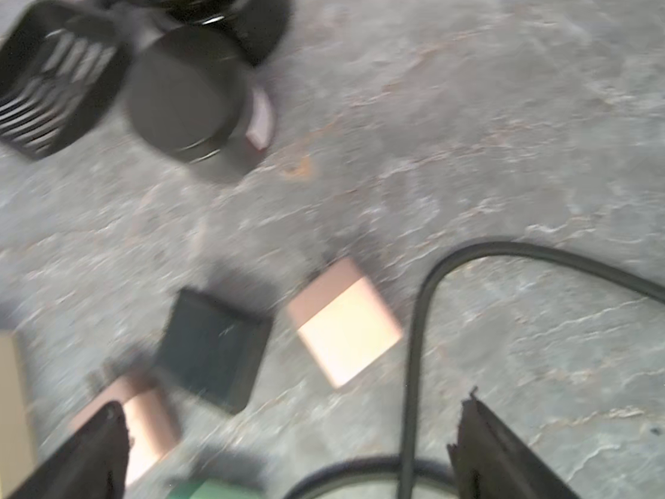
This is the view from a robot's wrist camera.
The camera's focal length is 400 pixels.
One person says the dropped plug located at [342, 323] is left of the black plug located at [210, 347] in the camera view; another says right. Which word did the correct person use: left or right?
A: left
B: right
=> B
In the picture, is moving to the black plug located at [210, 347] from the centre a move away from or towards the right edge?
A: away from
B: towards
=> A
